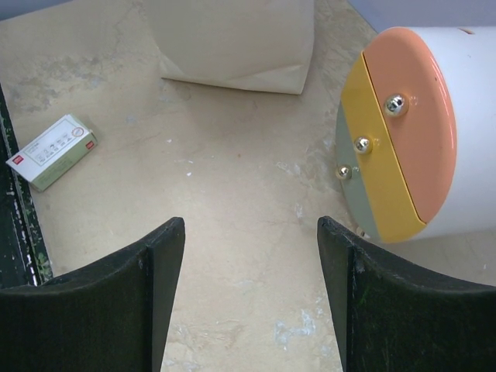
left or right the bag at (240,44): left
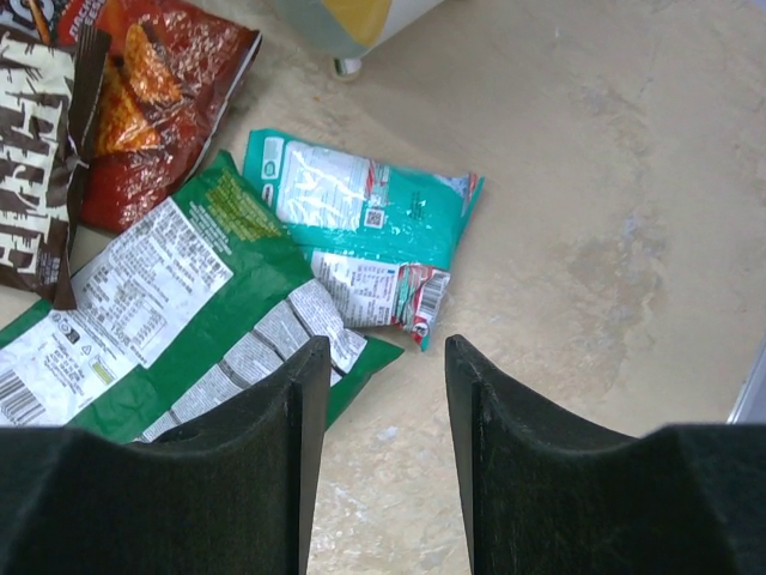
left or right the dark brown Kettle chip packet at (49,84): left
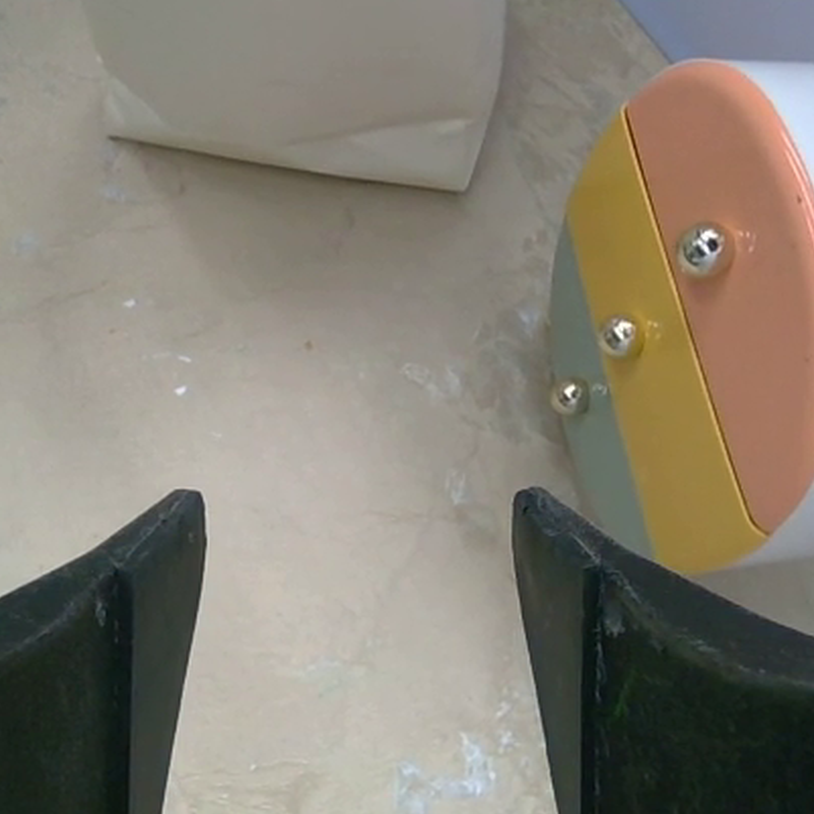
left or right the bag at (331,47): left
